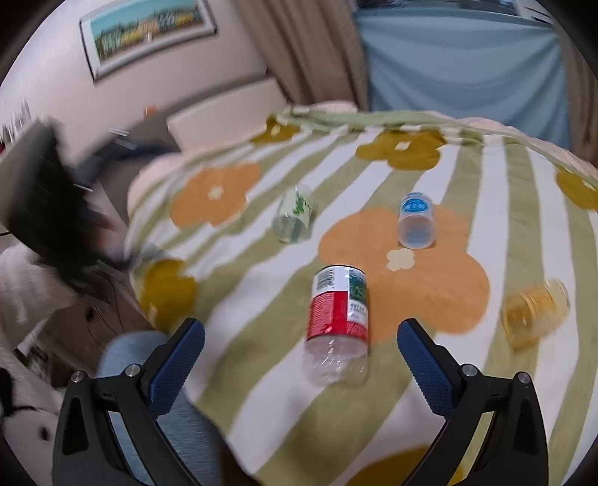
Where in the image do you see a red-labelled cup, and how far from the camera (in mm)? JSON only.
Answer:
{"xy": [338, 321], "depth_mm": 217}

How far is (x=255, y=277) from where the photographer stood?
354mm

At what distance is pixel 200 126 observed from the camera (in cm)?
87.0

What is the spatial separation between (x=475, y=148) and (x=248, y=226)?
615mm

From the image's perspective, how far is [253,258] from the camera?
0.391 meters

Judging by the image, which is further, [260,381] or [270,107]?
[270,107]

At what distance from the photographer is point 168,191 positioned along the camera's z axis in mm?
650

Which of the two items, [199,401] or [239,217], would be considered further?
[239,217]

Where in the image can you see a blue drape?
[464,60]

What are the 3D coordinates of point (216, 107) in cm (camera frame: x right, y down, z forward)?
(-38.6, -70.0, 87.8)

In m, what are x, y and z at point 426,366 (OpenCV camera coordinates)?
(0.053, 0.046, 0.075)

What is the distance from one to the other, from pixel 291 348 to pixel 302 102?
1238 mm

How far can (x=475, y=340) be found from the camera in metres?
0.183

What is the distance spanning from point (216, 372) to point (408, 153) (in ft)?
2.052

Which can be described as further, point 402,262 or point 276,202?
point 276,202

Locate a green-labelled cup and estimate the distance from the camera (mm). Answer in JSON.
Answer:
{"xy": [293, 219], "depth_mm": 371}

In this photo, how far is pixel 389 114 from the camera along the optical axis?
66.6cm

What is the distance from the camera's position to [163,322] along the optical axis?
33.6 centimetres

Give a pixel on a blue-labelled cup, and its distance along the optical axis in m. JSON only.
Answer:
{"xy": [415, 221], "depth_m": 0.287}

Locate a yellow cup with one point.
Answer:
(534, 310)

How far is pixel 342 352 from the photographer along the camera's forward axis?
215 millimetres

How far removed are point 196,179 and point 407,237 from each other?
2.130 feet
